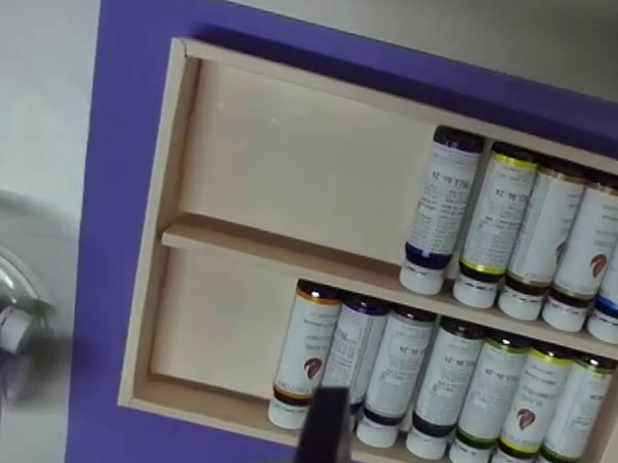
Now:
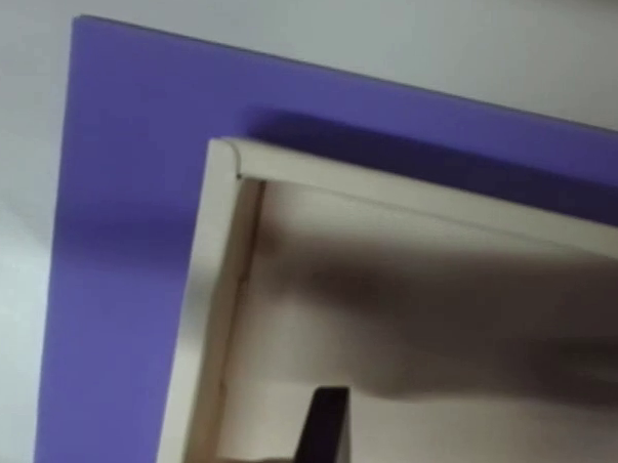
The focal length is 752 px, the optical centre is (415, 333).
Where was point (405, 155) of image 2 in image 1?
[273, 49]
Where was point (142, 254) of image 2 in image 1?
[138, 98]
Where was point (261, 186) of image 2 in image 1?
[199, 62]
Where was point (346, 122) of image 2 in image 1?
[243, 31]
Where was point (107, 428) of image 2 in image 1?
[120, 194]
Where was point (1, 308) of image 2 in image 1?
[64, 126]
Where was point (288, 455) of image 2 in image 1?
[216, 211]
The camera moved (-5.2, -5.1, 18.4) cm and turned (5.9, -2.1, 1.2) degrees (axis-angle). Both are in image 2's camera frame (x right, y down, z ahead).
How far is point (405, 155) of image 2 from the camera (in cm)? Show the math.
Same point in image 1: (273, 49)
Lens distortion: small
Corrected for the turn = (273, 49) rotated by (-5.9, 2.1, -1.2) degrees = (301, 139)
Disparity in x = 301 − 405 = -104 px
Pixels from centre = 301 − 415 = -114 px
Depth = (focal length × move right − pixels from centre × move ahead) ÷ disparity = (752 × (-5.2) − (-114) × 18.4) ÷ (-104) = (-3910.4 − (-2097.6)) ÷ (-104) = -1812.8 ÷ (-104) = 17.4 cm
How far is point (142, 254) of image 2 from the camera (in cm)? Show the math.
Same point in image 1: (138, 98)
Lens distortion: small
Corrected for the turn = (138, 98) rotated by (-5.9, 2.1, -1.2) degrees = (172, 188)
Disparity in y = 188 − 254 = -66 px
Pixels from centre = 188 − 333 = -145 px
Depth = (focal length × move down − pixels from centre × move ahead) ÷ disparity = (752 × (-5.1) − (-145) × 18.4) ÷ (-66) = (-3835.2 − (-2668)) ÷ (-66) = -1167.2 ÷ (-66) = 17.7 cm
